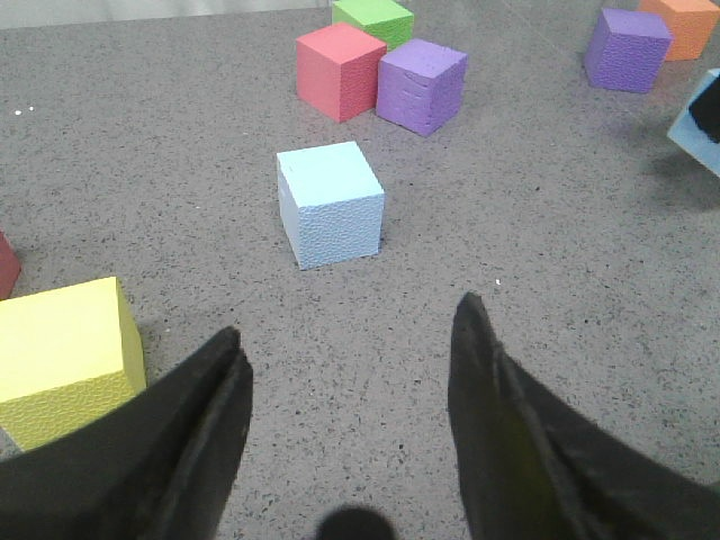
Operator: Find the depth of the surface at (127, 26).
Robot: 64.1 centimetres
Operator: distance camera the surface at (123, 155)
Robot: 47.3 centimetres
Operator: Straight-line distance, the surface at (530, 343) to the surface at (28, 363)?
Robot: 28.2 centimetres
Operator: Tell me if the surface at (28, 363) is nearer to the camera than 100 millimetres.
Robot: no
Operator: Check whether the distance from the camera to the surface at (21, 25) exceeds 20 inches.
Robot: yes
